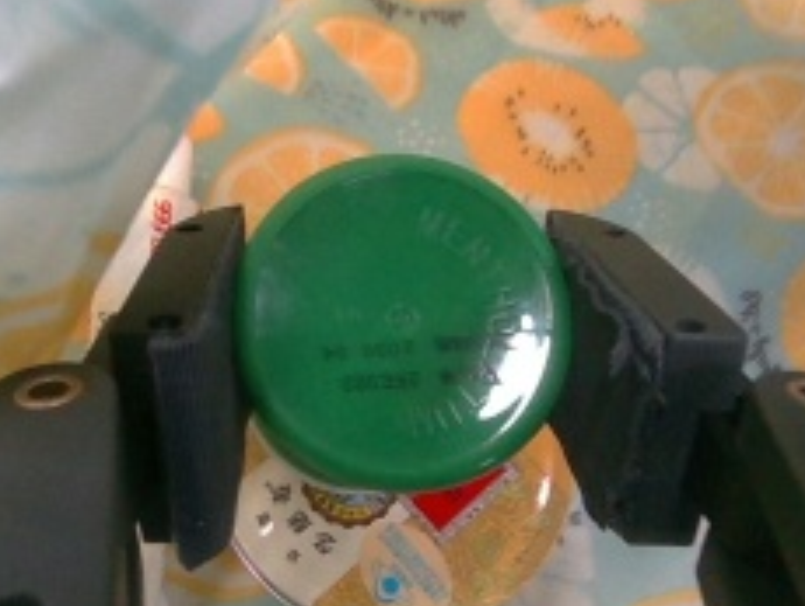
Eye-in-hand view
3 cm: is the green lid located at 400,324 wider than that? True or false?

true

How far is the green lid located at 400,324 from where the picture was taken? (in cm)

Roughly 9.7 cm from the viewpoint.

